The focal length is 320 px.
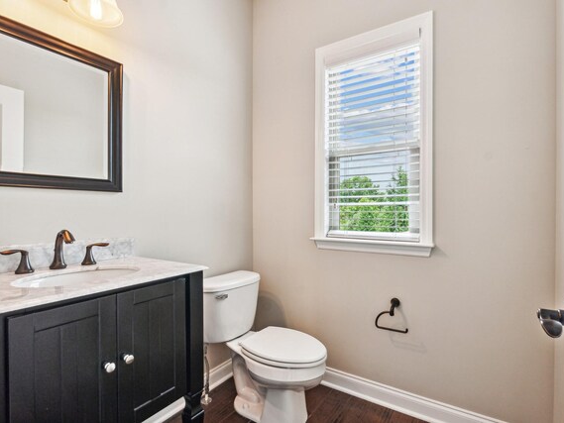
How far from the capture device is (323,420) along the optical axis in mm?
1703

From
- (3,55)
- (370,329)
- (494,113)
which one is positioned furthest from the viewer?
(370,329)

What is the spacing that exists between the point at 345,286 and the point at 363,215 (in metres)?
0.46

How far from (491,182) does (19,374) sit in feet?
6.33

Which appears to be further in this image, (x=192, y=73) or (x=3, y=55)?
(x=192, y=73)

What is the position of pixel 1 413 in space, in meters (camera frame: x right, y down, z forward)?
(-0.70, 0.51, 0.80)

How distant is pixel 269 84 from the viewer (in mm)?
2280

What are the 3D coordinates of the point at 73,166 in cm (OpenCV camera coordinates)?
(-92, -20, 141)

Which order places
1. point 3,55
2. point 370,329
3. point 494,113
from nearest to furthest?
point 3,55
point 494,113
point 370,329

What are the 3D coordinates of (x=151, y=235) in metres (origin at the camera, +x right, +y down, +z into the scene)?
(-0.69, 0.13, 1.68)

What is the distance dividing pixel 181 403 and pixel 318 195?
145 cm

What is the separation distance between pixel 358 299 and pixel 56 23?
203 cm

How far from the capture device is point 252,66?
235cm

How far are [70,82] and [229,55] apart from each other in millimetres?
1077

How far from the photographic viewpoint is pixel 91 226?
1455 millimetres

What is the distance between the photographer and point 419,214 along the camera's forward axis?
1728 mm

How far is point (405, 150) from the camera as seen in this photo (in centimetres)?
179

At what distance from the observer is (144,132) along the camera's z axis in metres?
1.66

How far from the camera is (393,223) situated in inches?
72.2

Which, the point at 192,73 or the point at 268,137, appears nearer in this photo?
the point at 192,73

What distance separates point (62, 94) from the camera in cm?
138

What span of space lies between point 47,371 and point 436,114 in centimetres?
192

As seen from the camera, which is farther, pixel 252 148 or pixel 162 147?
pixel 252 148
